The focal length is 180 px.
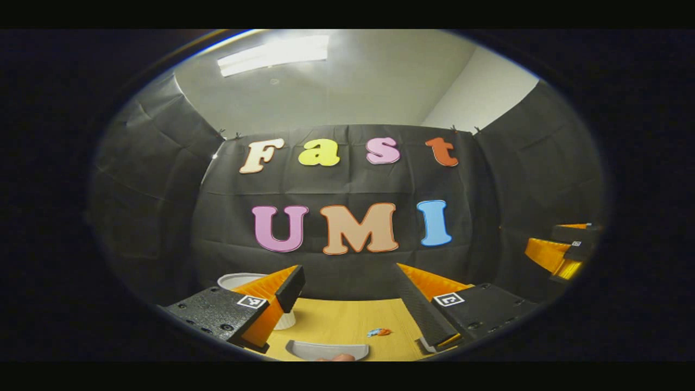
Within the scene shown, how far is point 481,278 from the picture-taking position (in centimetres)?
45.6

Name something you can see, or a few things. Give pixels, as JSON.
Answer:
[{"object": "white garbage bin", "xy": [239, 282]}, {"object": "wooden desktop", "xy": [336, 326]}, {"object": "grey dustpan", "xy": [327, 350]}]
